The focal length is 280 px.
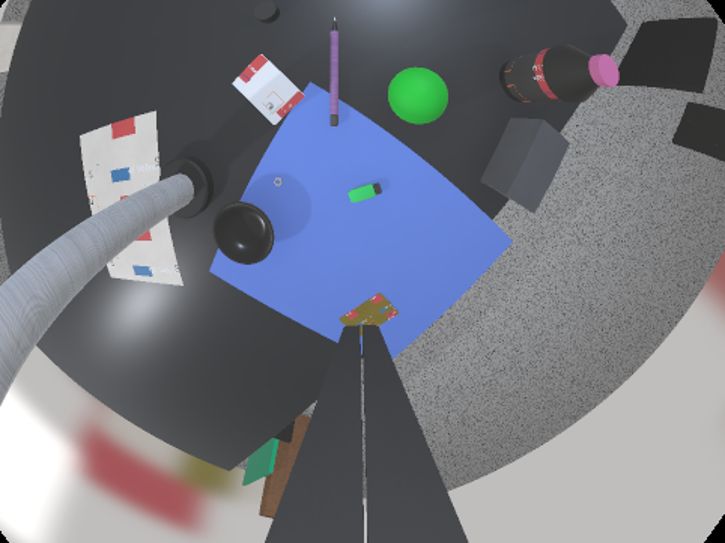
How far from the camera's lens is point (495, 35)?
232 millimetres

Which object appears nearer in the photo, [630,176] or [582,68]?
[582,68]

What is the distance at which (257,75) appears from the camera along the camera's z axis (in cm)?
26.2

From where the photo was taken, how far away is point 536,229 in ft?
4.364

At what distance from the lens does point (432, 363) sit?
6.025 feet

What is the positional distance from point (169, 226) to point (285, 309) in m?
0.238

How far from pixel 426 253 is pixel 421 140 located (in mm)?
159

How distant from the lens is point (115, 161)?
29.5 cm

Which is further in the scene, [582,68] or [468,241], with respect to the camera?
[468,241]

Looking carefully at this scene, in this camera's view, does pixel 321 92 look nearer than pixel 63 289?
No

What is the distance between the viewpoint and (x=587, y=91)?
0.509ft

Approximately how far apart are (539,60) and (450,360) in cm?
190.7

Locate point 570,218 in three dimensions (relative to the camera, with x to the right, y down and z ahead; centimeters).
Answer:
(124.1, -30.9, 129.1)

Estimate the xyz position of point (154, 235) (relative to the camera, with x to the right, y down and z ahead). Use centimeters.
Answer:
(-34.8, -6.0, 36.5)

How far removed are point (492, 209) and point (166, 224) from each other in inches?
19.68

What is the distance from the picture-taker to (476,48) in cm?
24.5

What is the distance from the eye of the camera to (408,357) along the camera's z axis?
1796 millimetres
